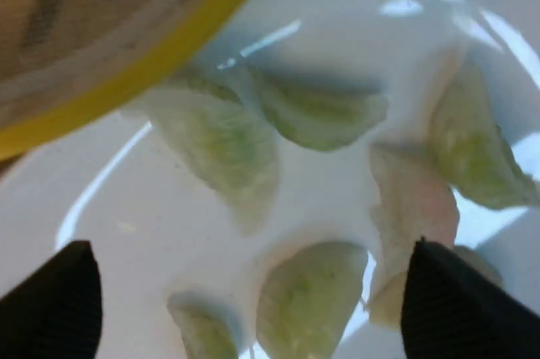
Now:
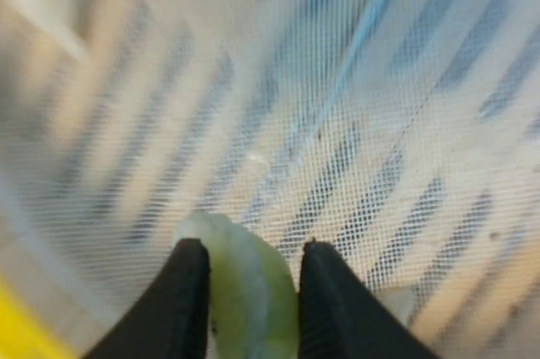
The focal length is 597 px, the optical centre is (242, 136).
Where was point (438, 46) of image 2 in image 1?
out of view
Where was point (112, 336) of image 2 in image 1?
on the gripper
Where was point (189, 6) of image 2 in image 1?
out of view
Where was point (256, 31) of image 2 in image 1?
out of view
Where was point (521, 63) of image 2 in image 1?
out of view
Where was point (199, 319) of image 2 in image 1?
on the gripper
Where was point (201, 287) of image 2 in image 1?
on the gripper
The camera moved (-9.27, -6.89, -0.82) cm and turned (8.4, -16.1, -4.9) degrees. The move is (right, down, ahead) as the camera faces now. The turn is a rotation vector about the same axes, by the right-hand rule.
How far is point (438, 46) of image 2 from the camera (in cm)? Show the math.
In image 1: out of view, so can't triangulate
Estimated depth ≈ 17.1 cm
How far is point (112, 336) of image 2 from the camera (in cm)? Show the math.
In image 1: it moves with the camera, so can't triangulate
Estimated depth ≈ 8.1 cm
